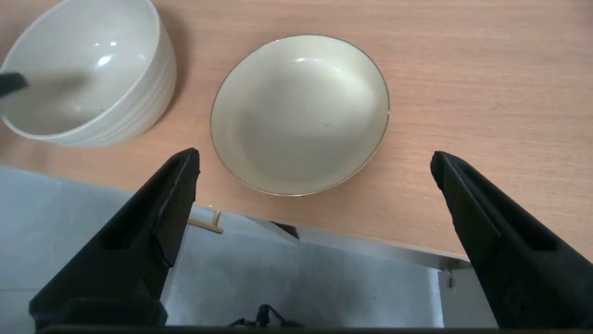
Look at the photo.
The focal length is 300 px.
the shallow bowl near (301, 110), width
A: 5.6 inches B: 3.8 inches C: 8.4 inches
A: 5.6 inches

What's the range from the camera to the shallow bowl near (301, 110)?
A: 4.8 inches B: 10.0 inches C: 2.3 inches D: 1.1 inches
B: 10.0 inches

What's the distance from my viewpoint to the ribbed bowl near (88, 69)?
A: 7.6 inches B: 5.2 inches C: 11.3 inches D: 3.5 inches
C: 11.3 inches

